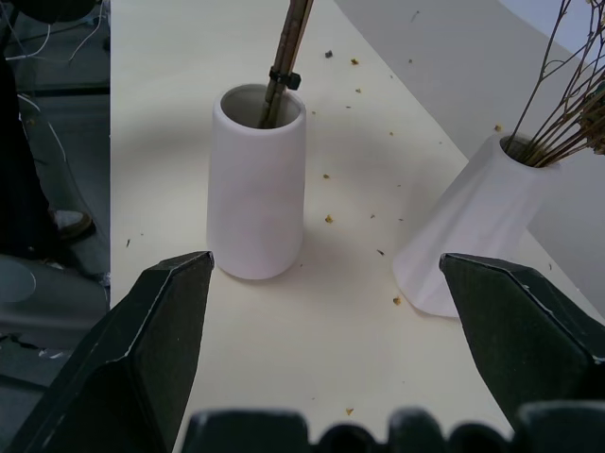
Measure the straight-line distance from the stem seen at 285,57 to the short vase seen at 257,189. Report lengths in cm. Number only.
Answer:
7.9
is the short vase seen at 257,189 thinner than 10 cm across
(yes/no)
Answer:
yes
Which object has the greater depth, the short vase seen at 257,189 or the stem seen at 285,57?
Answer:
short vase
